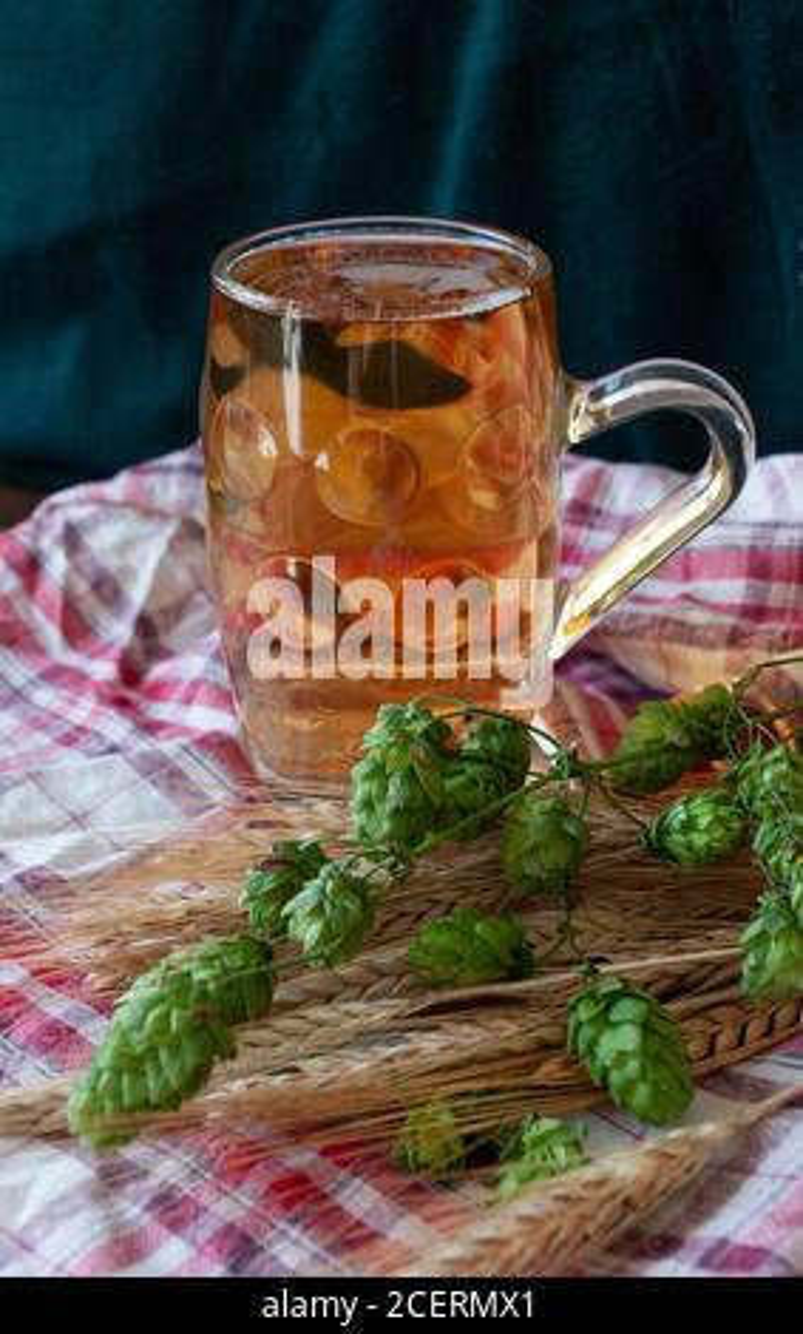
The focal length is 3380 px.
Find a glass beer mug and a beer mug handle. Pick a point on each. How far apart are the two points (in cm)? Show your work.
Glass beer mug: pixel (412, 475), depth ≈ 83.4 cm
Beer mug handle: pixel (679, 500), depth ≈ 87.4 cm
Difference across the image ≈ 6.9 cm
Depth difference = 87.4 − 83.4 = 4.0 cm
Total distance = √(difference across the image² + depth difference²) = √(6.9² + 4.0²) = 8.0 cm
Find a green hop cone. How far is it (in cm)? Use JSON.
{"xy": [171, 1034], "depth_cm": 69.9}
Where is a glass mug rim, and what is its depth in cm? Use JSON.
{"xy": [375, 236], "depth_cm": 88.2}
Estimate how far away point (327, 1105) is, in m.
0.711
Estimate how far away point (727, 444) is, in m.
0.867
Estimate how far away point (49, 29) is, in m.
1.133
